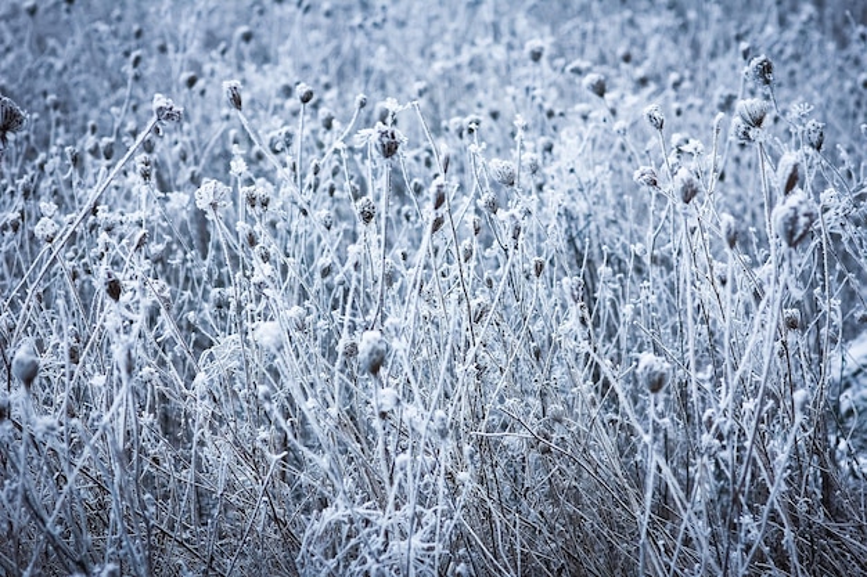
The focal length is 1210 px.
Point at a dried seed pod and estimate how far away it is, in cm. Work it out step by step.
Pixel: (794, 217)
Opposite edges: (787, 245), (802, 190)
Span in the image = √((802 − 787)² + (245 − 190)²) = 57 px
Real span ≈ 3.8 cm
Depth = focal length × real span / span in the image = 1210 × 3.8 / 57 = 80.7 cm
